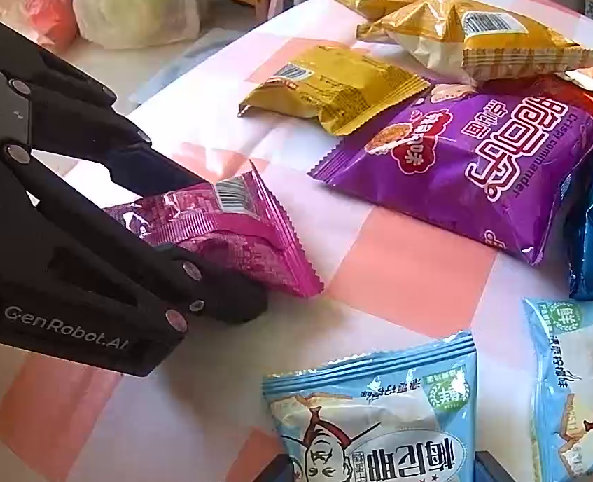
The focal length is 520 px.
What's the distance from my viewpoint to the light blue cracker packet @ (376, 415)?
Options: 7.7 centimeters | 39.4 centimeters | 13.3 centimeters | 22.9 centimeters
13.3 centimeters

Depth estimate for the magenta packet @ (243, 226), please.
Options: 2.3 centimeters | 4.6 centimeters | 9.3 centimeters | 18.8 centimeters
18.8 centimeters

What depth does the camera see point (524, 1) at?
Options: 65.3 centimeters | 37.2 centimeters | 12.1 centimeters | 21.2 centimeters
37.2 centimeters

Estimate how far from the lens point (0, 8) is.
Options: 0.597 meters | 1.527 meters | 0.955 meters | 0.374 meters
0.955 meters

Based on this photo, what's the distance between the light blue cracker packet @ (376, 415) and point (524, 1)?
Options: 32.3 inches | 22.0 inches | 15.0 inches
15.0 inches

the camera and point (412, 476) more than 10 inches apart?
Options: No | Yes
No

